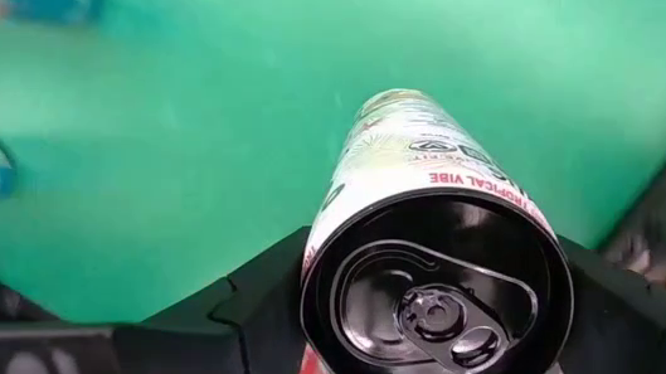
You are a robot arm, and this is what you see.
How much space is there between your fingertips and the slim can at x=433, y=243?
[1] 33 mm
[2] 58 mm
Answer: 1
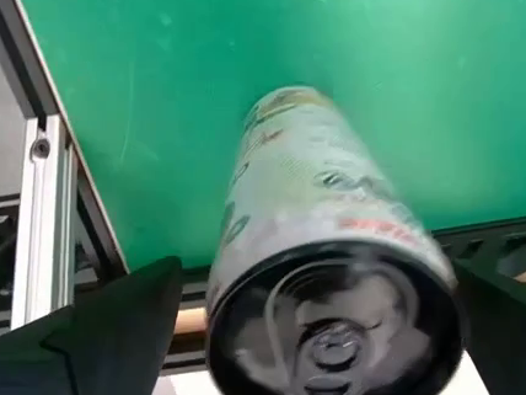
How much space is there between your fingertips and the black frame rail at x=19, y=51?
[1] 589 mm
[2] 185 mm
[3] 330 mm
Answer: 2
